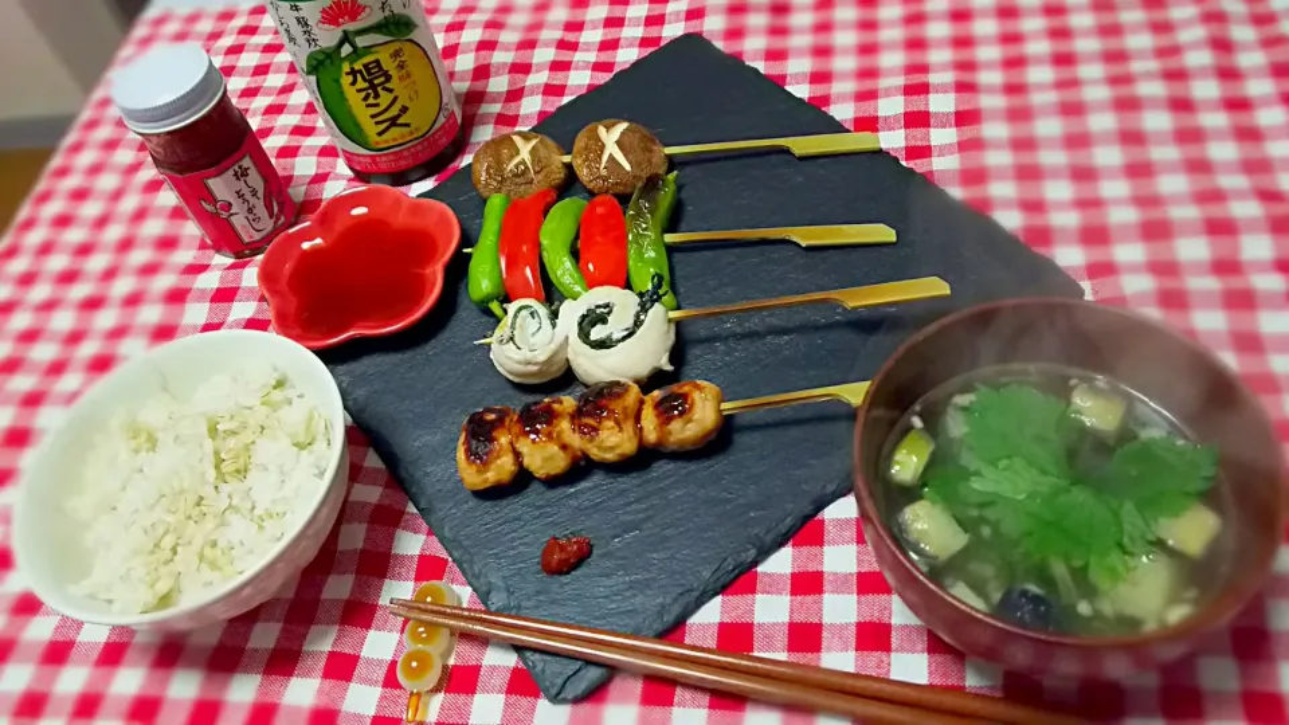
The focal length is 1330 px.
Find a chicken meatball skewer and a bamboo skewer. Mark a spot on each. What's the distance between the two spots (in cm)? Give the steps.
Chicken meatball skewer: pixel (606, 428), depth ≈ 45.4 cm
Bamboo skewer: pixel (841, 297), depth ≈ 49.0 cm
Difference in the image plane ≈ 9.8 cm
Depth difference = 49.0 - 45.4 = 3.6 cm
Distance = √(difference in the image plane² + depth difference²) = √(9.8² + 3.6²) = 10.4 cm
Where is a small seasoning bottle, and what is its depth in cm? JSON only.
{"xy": [203, 148], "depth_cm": 50.2}
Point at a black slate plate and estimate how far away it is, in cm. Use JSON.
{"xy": [736, 353], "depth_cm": 49.4}
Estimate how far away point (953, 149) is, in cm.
55.1
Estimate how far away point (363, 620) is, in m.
0.45
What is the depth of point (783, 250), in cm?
52.4
